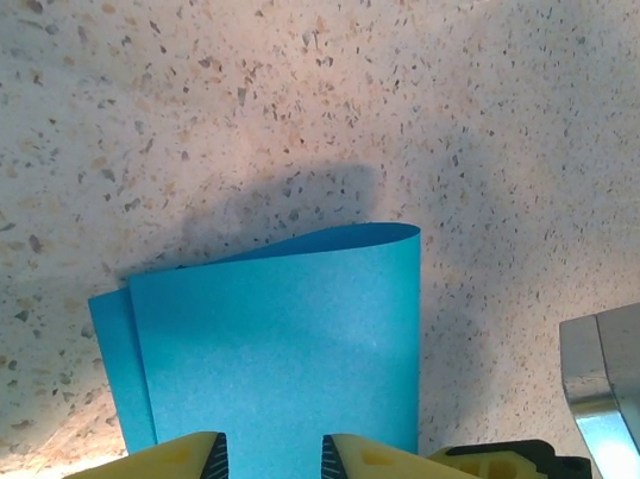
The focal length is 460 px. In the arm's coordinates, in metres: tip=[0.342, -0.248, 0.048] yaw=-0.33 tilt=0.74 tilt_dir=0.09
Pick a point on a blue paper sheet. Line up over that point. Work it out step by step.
Blue paper sheet: at (281, 345)
Spot straight below the gripper: (193, 399)
Error right in the picture ≈ 0.022 m
Error up in the picture ≈ 0.012 m
Picture right, in the arm's axes = (cos(yaw), sin(yaw)) = (cos(-0.33), sin(-0.33)) = (0.946, -0.324)
Picture up, in the arm's axes = (-sin(yaw), cos(yaw)) = (0.324, 0.946)
Move = error right · picture right + error up · picture up = 0.022 · (0.946, -0.324) + 0.012 · (0.324, 0.946) = (0.025, 0.004) m
New position = tip + move = (0.342, -0.248) + (0.025, 0.004) = (0.367, -0.244) m
Length of the move = √(0.025² + 0.004²) = 0.025 m
Lined up to begin with (within 0.02 m)? 0.025 ≥ 0.02, so no
